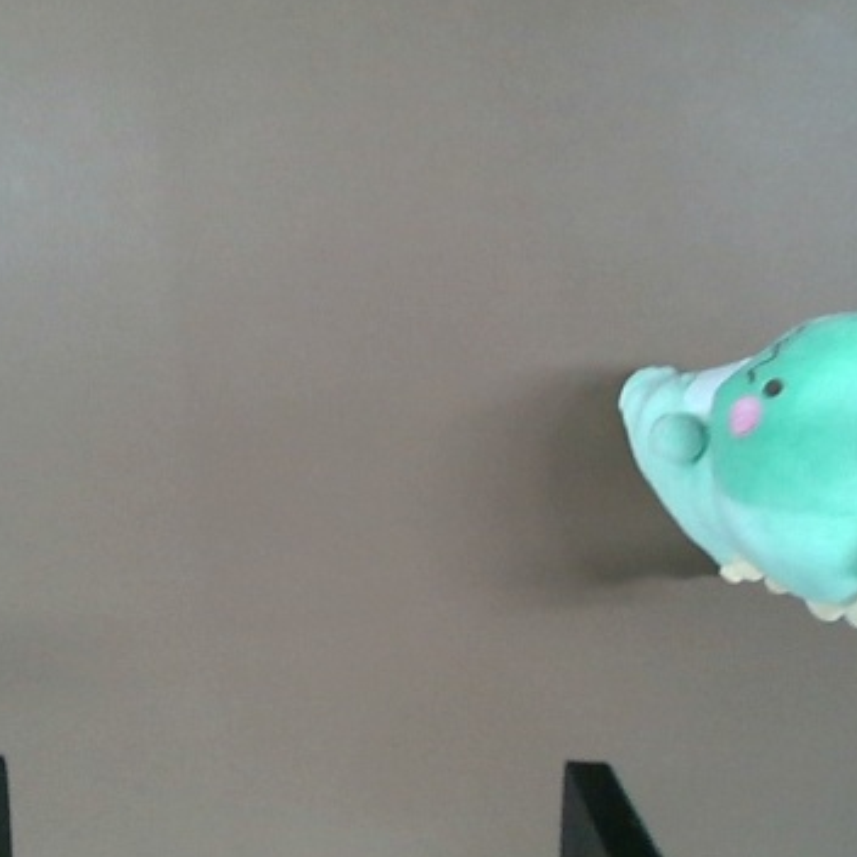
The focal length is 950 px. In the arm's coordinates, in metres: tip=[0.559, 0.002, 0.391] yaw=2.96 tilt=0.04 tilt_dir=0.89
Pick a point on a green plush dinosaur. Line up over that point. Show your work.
Green plush dinosaur: pixel (809, 458)
Where the gripper would land: (346, 440)
Gap right in the picture: about 0.193 m
Gap up in the picture: about 0.017 m
Picture right, in the arm's axes = (cos(yaw), sin(yaw)) = (cos(2.96), sin(2.96)) = (-0.984, 0.181)
Picture up, in the arm's axes = (-sin(yaw), cos(yaw)) = (-0.181, -0.984)
Move = gap right * picture right + gap up * picture up = 0.193 * (-0.984, 0.181) + 0.017 * (-0.181, -0.984) = (-0.193, 0.018) m
New position = tip + move = (0.559, 0.002) + (-0.193, 0.018) = (0.366, 0.020) m
Length of the move = sqrt((-0.193)^2 + 0.018^2) = 0.194 m
Lined up before the move (within 0.02 m)? 0.194 >= 0.02, so no
